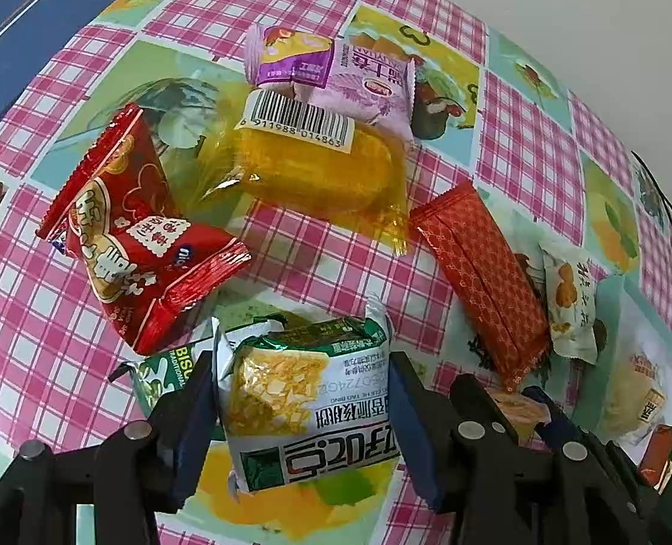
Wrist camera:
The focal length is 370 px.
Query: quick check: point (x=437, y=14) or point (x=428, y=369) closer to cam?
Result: Point (x=428, y=369).
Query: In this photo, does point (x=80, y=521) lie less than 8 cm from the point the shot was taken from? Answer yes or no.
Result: No.
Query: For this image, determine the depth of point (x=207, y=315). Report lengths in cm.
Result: 15.7 cm.
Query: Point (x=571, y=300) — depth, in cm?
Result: 20.9 cm.
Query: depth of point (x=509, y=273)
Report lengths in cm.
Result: 21.0 cm.
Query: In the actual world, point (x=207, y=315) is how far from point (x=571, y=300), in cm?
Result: 21.9 cm.
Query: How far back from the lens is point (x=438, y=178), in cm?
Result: 22.1 cm.
